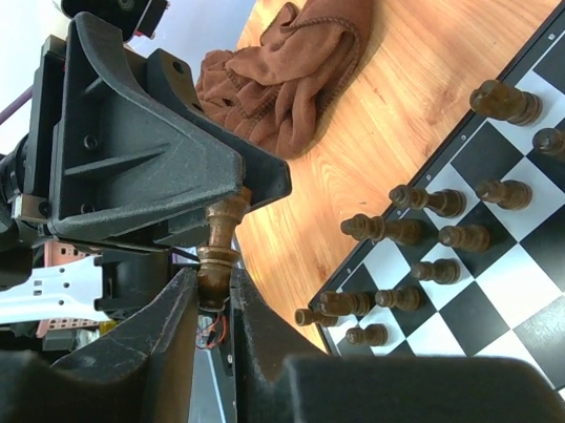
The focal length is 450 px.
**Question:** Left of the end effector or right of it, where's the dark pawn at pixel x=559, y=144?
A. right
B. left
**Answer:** A

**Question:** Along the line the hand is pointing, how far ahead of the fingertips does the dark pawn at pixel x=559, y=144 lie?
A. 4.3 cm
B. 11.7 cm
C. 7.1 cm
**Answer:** C

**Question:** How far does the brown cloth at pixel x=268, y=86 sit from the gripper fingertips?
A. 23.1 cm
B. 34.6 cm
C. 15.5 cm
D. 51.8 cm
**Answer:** B

